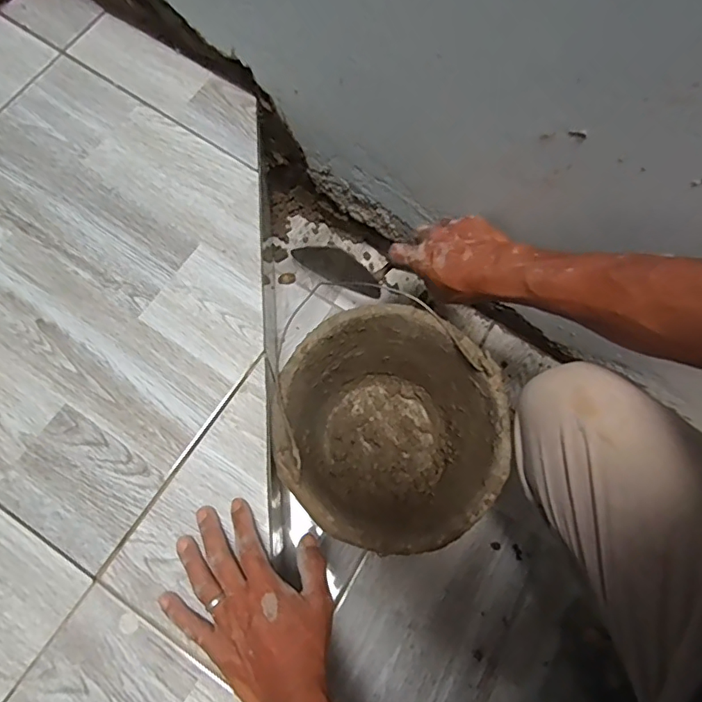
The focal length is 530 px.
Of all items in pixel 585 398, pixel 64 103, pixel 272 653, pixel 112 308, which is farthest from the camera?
pixel 64 103

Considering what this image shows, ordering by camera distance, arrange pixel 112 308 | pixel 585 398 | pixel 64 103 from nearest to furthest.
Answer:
pixel 585 398
pixel 112 308
pixel 64 103

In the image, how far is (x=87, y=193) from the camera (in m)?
0.556

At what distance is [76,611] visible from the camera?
0.446 meters

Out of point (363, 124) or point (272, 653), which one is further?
point (363, 124)

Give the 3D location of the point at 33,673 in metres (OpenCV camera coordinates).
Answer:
(-0.257, 0.262, 0.430)

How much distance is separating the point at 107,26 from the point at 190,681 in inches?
27.37

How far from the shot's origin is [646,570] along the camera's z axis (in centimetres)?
40.9

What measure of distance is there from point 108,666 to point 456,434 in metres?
0.405

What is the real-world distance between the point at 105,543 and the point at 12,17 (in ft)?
1.989

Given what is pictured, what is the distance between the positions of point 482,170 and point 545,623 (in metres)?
0.523

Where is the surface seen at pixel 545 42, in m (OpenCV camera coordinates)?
(0.133, -0.211, 0.362)

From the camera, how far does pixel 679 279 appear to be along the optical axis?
0.370 m

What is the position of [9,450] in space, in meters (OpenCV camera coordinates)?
(-0.309, 0.090, 0.480)

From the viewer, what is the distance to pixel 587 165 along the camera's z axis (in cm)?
42.7

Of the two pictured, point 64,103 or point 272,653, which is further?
point 64,103

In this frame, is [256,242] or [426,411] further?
[426,411]

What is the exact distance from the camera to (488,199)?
0.517 metres

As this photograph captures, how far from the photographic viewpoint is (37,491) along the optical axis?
47.2 centimetres

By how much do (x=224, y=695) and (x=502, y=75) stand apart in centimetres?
53.4

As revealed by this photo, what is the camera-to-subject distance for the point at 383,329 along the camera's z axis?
23.37 inches

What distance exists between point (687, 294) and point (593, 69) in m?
0.166

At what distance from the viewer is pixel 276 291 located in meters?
0.732
